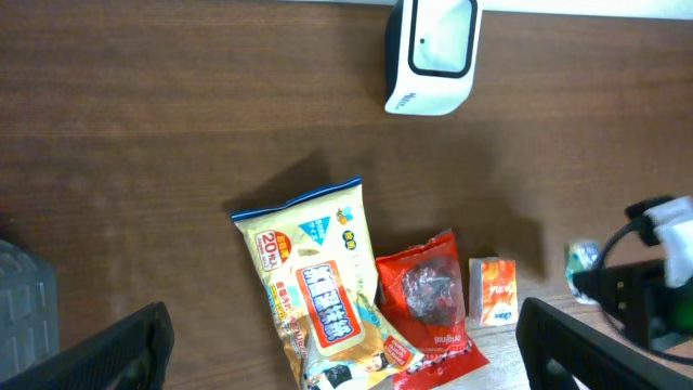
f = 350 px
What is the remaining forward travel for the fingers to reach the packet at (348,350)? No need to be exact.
That'd be 17 cm.
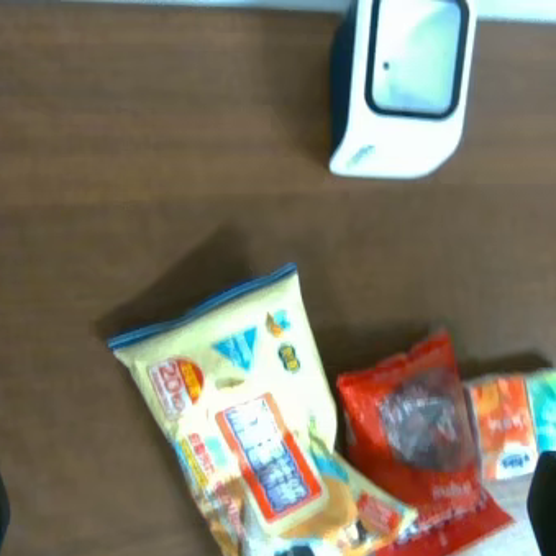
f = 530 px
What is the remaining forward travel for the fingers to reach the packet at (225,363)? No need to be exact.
That'd be 23 cm.
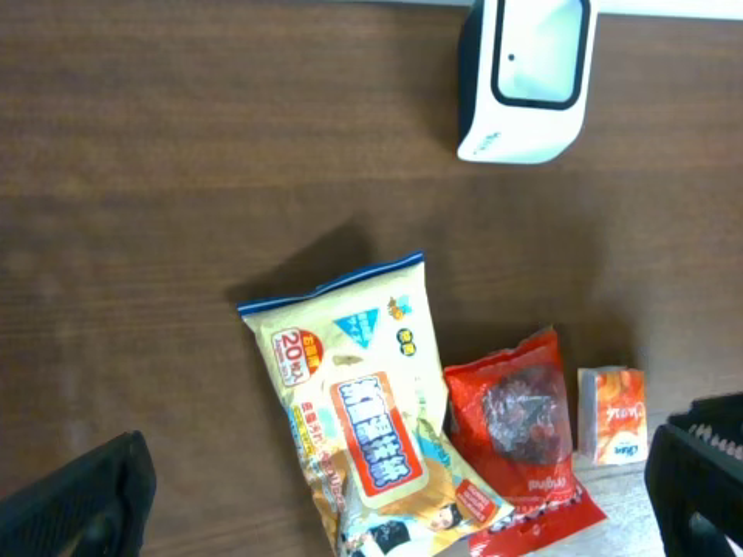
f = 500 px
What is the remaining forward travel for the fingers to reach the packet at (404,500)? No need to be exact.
That'd be 17 cm.
